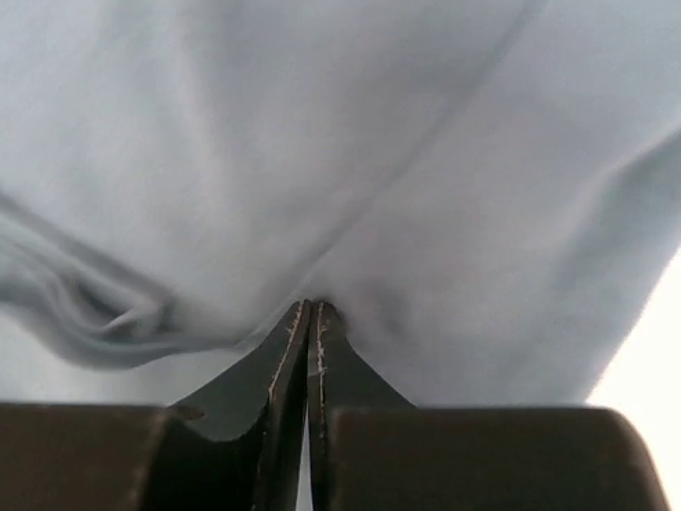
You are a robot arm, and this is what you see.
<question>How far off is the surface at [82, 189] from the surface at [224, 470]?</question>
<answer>Around 5 inches</answer>
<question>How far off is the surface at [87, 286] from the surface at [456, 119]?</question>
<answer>Around 5 inches</answer>
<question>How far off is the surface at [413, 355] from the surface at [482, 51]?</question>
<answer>Around 3 inches</answer>
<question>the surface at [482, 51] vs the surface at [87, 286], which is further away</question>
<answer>The surface at [87, 286]</answer>
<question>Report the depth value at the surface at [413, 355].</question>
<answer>Around 6 inches</answer>
